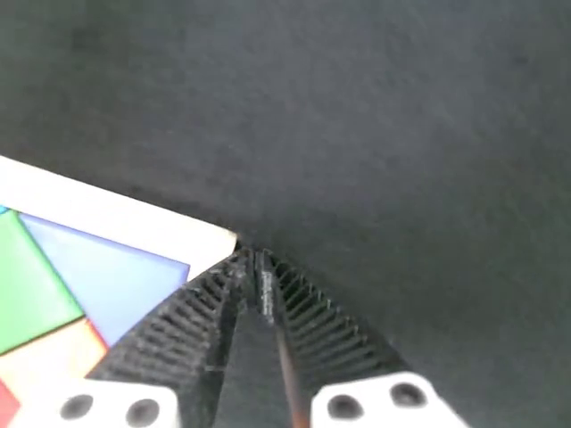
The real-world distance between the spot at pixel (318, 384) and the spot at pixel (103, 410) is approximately 4 cm.
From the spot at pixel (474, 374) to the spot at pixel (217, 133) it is 11 cm.
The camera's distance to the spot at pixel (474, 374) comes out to 13 cm.
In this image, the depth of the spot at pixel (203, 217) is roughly 12 cm.
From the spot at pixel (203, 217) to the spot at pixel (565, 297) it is 12 cm.
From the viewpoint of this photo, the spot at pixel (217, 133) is 11 cm away.
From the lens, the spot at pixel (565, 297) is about 13 cm away.
